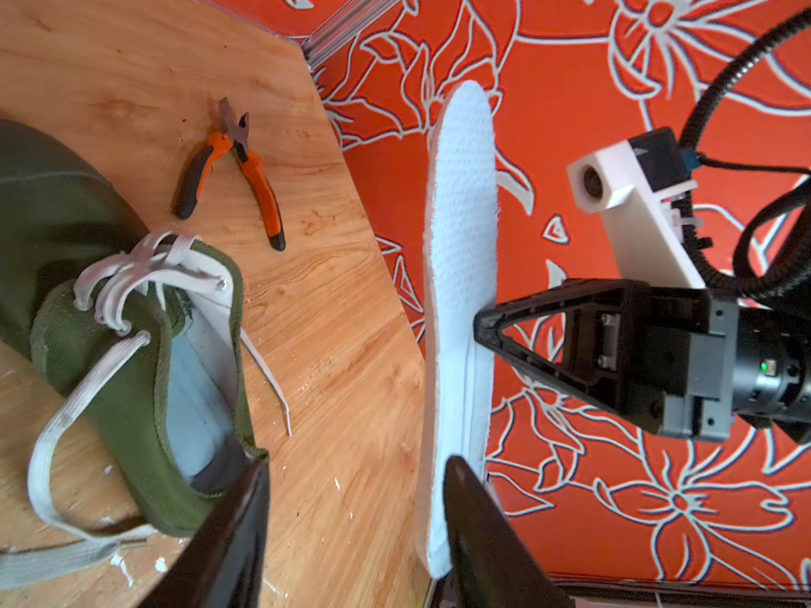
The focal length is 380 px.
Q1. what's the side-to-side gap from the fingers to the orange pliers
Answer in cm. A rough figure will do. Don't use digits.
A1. Thirteen centimetres to the left.

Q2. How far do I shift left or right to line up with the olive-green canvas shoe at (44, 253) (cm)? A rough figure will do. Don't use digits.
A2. Seventeen centimetres to the left.

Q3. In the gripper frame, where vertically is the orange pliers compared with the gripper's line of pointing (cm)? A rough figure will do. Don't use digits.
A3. Two centimetres up.

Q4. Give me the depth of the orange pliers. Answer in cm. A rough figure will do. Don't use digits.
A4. Thirty-nine centimetres.

